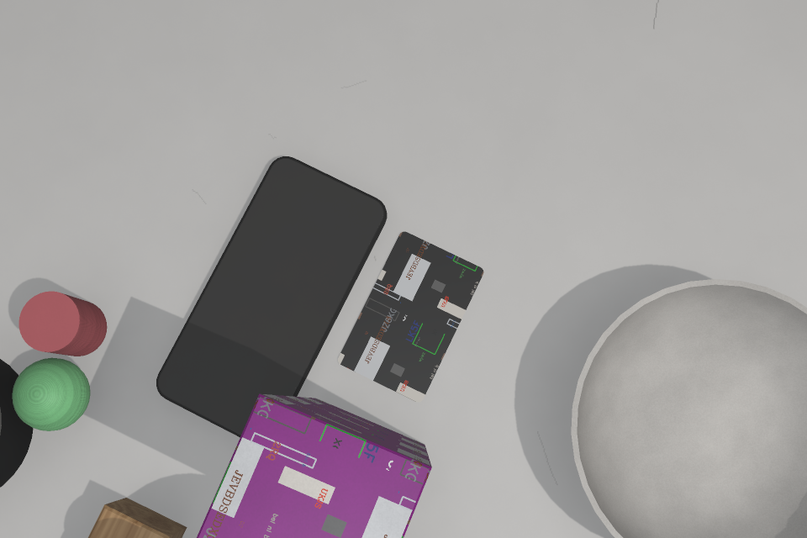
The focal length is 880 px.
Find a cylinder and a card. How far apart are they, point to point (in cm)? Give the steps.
Cylinder: at (62, 324), depth ~ 46.6 cm
Card: at (410, 316), depth ~ 50.7 cm
Offset in the image plane ~ 18.5 cm
Depth offset = 50.7 - 46.6 = 4.1 cm
Straight-line distance = sqrt(offset in the image plane**2 + depth offset**2) = sqrt(18.5**2 + 4.1**2) = 18.9 cm
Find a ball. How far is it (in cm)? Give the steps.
Position in the image: (50, 394)
Edge pixels: (25, 368), (76, 419)
Apparent size = sqrt((76 - 25)**2 + (419 - 368)**2) = 72 px
Physical size ~ 3.8 cm
Depth = focal length * physical size / apparent size = 880 * 3.8 / 72 = 46.4 cm
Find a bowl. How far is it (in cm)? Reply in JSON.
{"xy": [698, 415], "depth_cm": 49.3}
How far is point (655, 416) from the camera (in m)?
0.49
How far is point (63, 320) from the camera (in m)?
0.47
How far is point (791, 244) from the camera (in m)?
0.51
